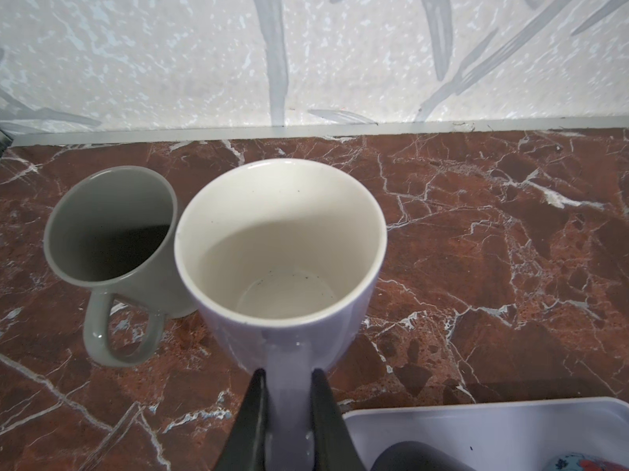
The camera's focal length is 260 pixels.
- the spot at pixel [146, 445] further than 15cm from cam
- Yep.
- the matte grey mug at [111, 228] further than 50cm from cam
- Nope.
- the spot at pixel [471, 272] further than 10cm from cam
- Yep.
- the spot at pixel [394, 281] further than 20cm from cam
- Yep.
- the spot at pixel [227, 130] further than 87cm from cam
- Nope.
